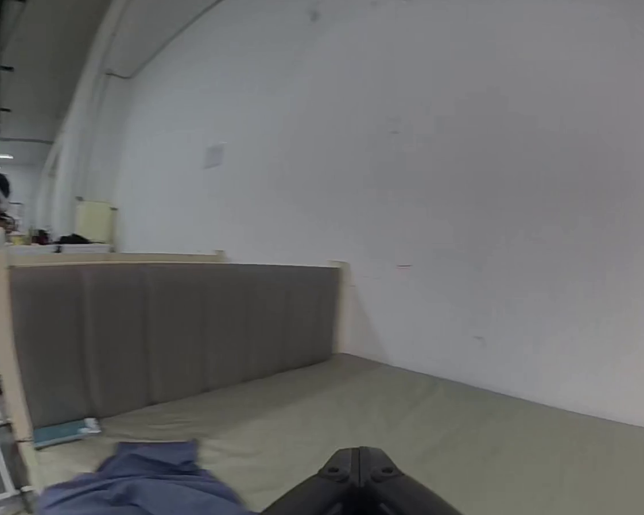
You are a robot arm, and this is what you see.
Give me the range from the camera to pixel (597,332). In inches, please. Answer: The depth is 30.0 in.
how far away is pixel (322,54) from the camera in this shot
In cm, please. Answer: That's 156.2 cm.
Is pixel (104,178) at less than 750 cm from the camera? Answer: Yes.
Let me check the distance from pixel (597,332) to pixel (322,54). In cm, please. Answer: Approximately 176.1 cm.
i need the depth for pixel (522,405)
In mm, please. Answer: Somewhere near 824 mm.
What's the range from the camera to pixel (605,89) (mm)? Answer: 764 mm or so.
